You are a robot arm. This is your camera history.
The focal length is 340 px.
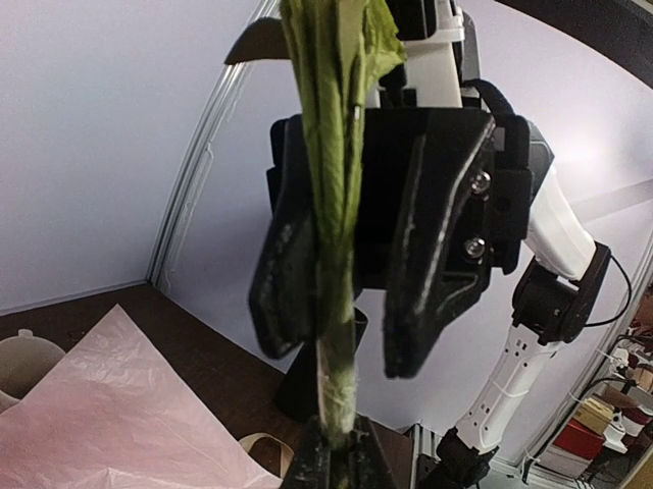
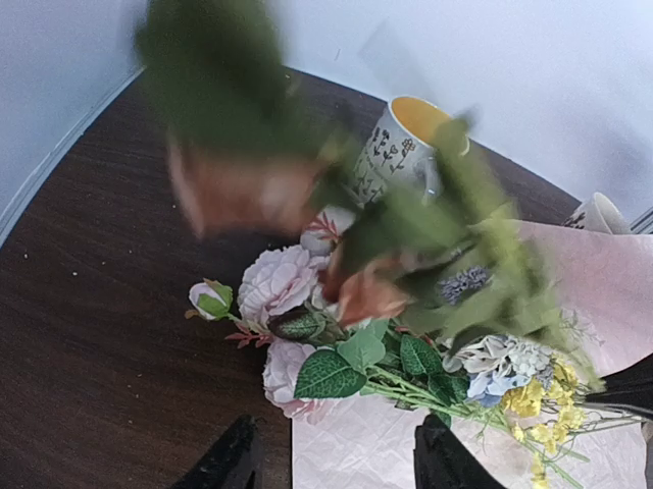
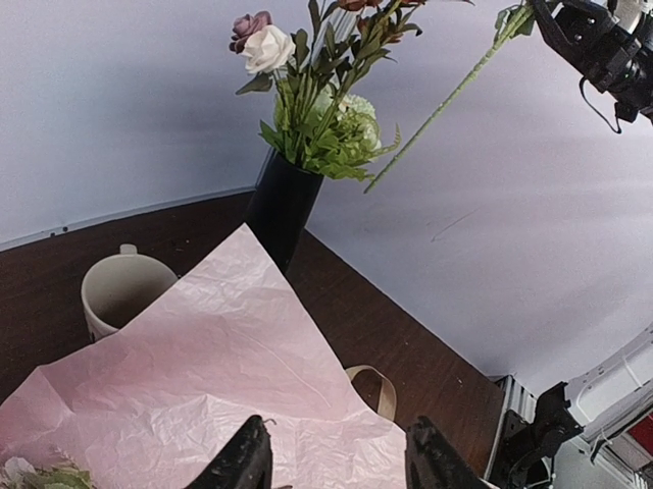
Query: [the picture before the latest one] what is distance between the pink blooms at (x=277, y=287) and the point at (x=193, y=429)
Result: About 121 mm.
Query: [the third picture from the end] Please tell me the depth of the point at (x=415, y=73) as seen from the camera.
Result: It's about 160 mm away.
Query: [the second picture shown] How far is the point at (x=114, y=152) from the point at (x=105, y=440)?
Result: 282 mm or so.
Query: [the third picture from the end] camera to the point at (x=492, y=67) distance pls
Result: I'd say 566 mm.
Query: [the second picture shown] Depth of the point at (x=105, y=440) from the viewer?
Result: Around 179 mm.
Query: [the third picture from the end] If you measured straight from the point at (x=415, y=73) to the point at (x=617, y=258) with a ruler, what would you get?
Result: roughly 671 mm
